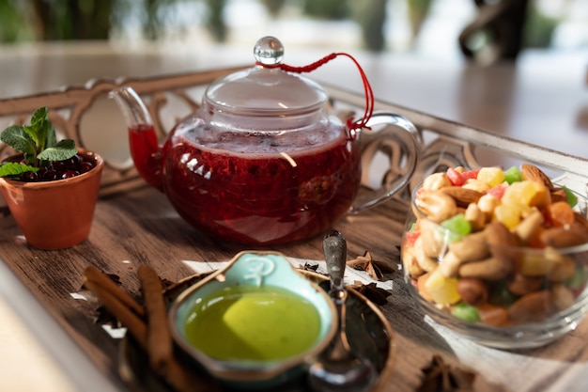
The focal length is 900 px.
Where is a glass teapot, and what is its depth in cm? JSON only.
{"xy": [263, 155], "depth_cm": 56.4}
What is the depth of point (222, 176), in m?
0.567
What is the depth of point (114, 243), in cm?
60.9
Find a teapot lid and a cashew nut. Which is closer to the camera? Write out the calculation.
Teapot lid: pixel (266, 86), depth ≈ 58.9 cm
Cashew nut: pixel (487, 269), depth ≈ 46.9 cm
Comparison: 46.9 < 58.9
Closer: cashew nut
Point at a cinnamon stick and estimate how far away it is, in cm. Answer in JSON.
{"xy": [156, 320], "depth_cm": 47.7}
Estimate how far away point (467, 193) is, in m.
0.513
